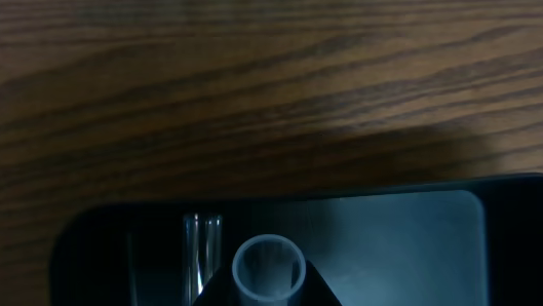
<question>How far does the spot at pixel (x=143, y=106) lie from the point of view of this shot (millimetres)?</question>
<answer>roughly 151 millimetres</answer>
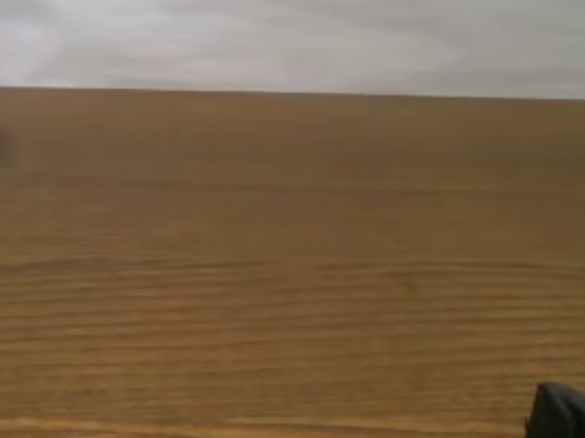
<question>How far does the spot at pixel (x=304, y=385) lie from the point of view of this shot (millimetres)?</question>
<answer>roughly 332 millimetres</answer>
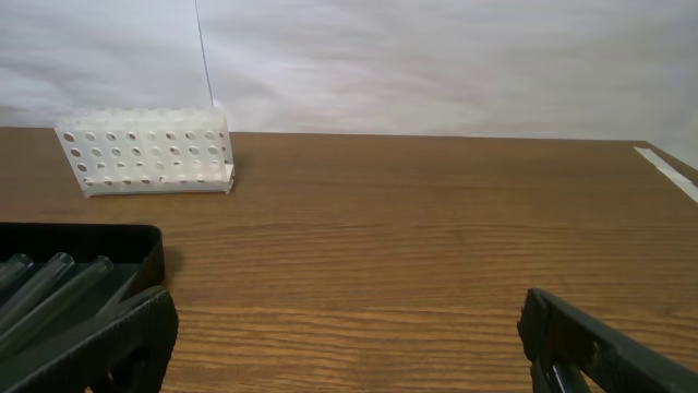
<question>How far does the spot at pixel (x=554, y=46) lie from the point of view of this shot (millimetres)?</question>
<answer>roughly 556 millimetres</answer>
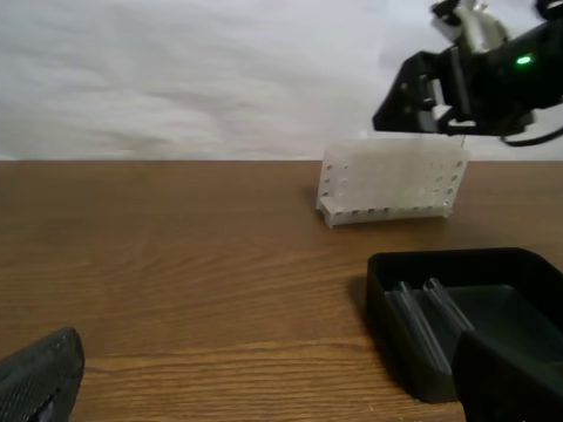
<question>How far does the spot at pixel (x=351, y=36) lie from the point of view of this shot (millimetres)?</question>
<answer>roughly 573 millimetres</answer>
